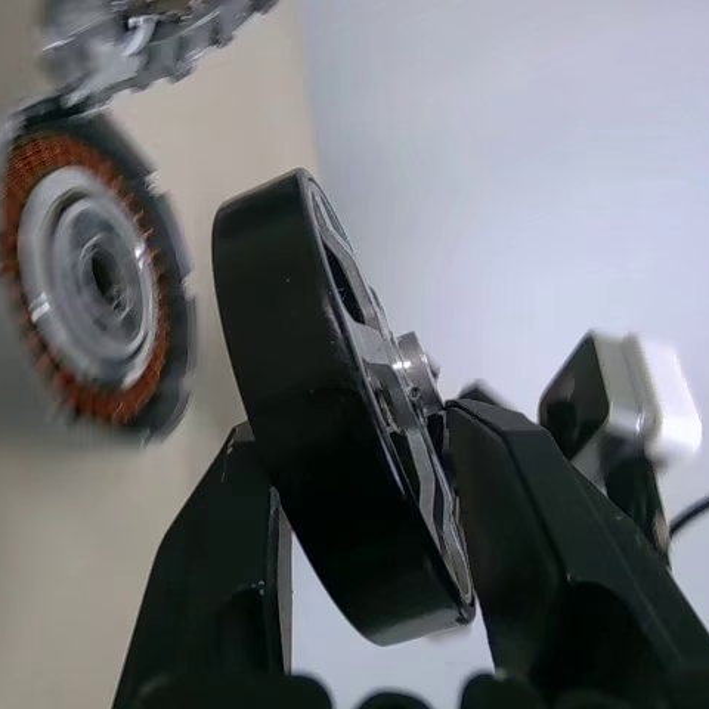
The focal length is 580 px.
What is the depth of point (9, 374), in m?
0.130
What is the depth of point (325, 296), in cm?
7.3
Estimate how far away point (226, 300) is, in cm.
7.5
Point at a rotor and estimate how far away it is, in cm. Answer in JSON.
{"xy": [340, 429], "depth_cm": 7.0}
